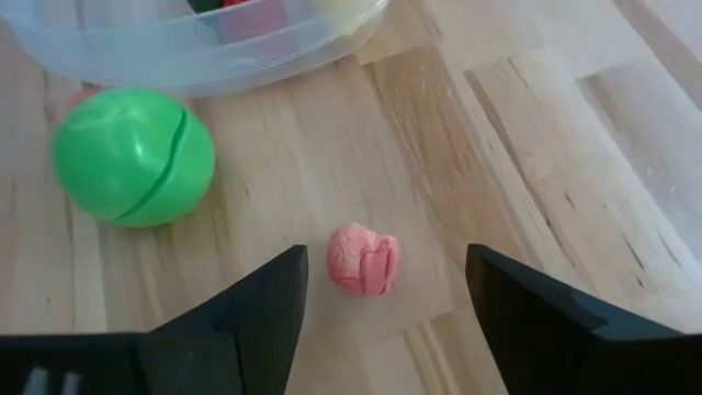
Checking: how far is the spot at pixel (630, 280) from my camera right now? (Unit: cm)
The depth is 13.6 cm.
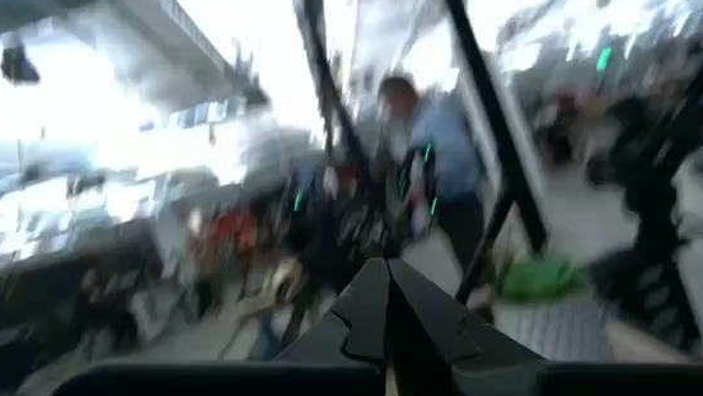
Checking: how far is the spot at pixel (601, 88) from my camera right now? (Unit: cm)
The depth is 319.2 cm.
